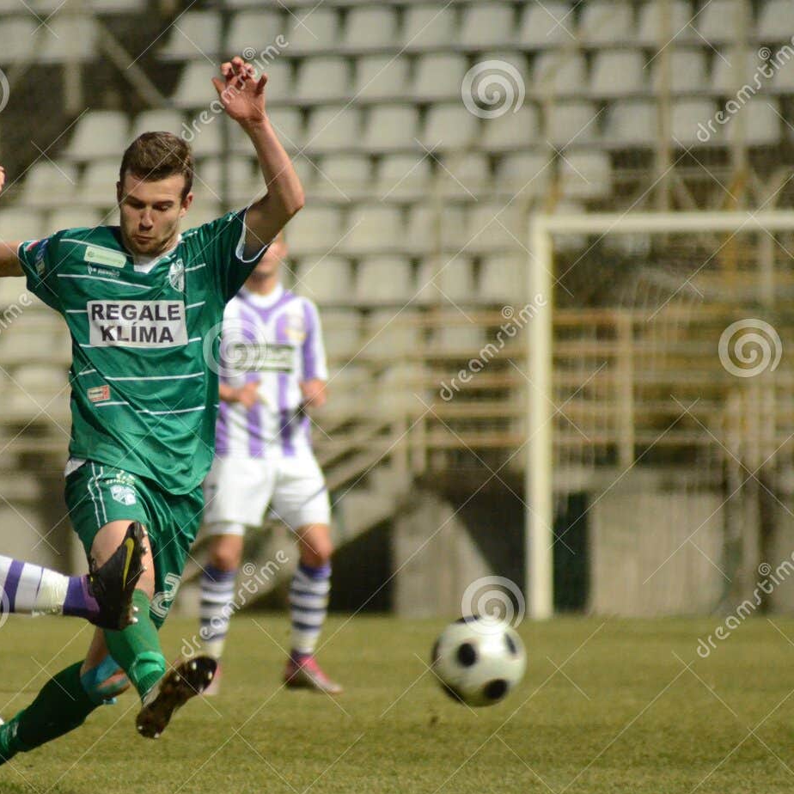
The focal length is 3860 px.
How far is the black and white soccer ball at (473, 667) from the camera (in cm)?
1252.3
